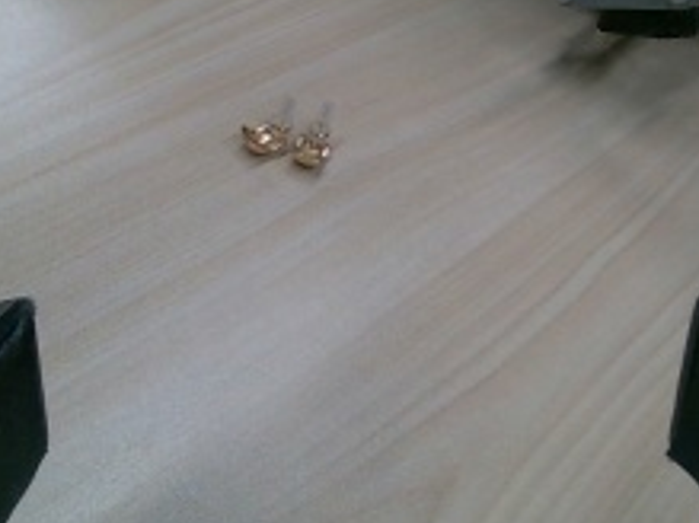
dist the surface at [655, 46] to the surface at [90, 464] = 0.251 m
depth offset the surface at [525, 84] relative to the surface at [62, 454] = 0.109 m
real distance the surface at [671, 106] to the surface at [525, 84] = 0.055 m
the surface at [655, 46] distance from viewpoint = 0.275 m
depth reading for the surface at [671, 106] = 0.253 m
